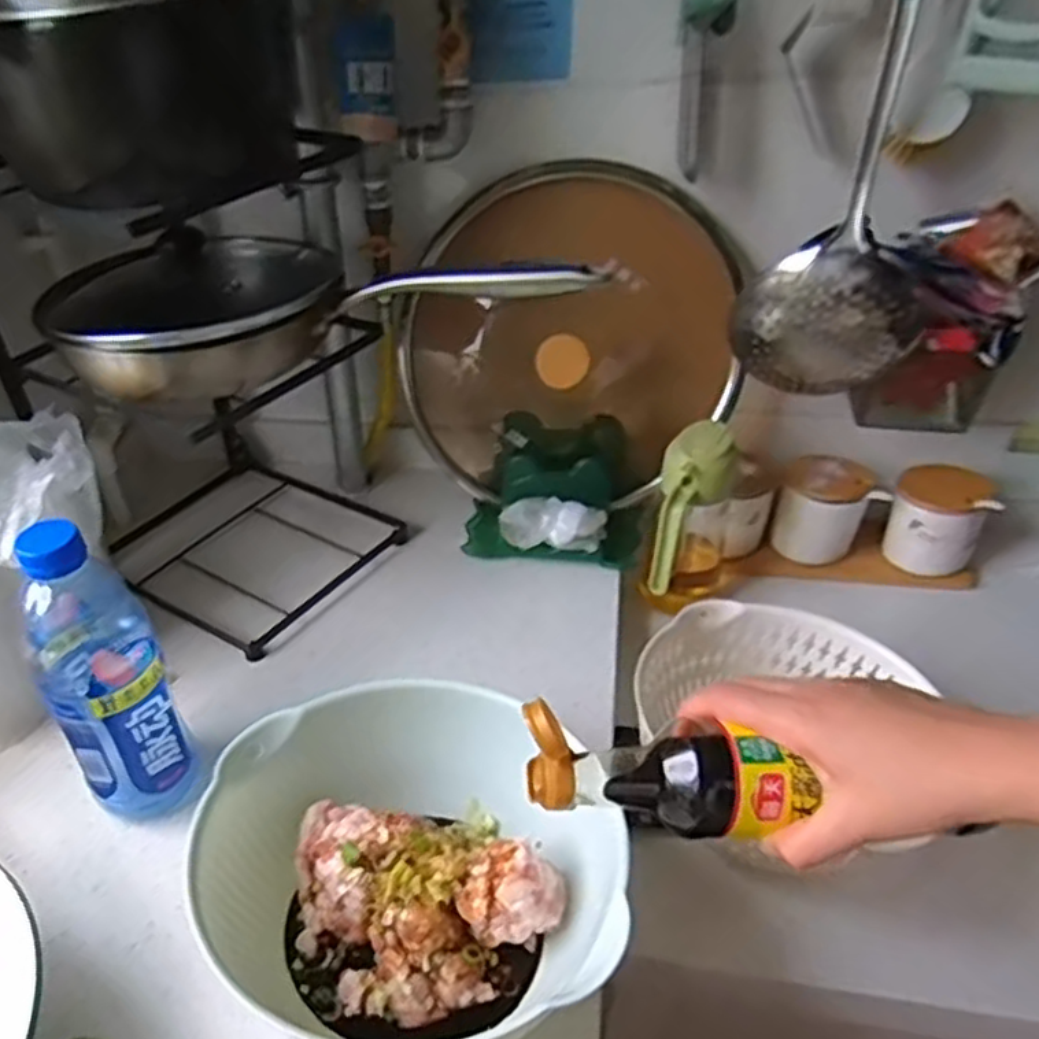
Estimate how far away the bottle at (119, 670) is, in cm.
61.7
